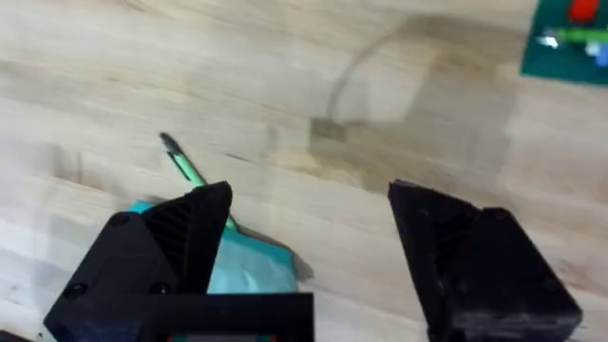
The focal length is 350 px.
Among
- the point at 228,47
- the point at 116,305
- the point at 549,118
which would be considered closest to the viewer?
the point at 116,305

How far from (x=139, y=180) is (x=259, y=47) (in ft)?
0.762

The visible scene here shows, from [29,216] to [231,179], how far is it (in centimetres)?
32.9

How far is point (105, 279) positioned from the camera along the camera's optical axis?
0.128 metres

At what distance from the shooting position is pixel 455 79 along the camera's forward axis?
336mm

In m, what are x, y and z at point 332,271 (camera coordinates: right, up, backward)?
(0.029, -0.124, -0.409)

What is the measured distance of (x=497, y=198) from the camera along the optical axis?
0.350 meters

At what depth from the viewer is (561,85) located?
317 mm

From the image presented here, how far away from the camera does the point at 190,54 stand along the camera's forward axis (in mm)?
394

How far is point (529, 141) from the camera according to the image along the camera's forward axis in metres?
0.332

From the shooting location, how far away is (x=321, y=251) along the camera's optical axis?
0.407m

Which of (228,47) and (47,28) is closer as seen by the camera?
(228,47)

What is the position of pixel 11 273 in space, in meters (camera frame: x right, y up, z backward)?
(-0.457, -0.165, -0.535)

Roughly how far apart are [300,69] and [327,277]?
0.241 meters

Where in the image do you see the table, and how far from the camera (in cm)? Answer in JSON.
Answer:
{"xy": [313, 105], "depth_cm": 37.4}

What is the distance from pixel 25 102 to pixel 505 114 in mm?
583

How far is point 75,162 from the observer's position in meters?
0.464

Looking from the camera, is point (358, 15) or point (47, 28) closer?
point (358, 15)
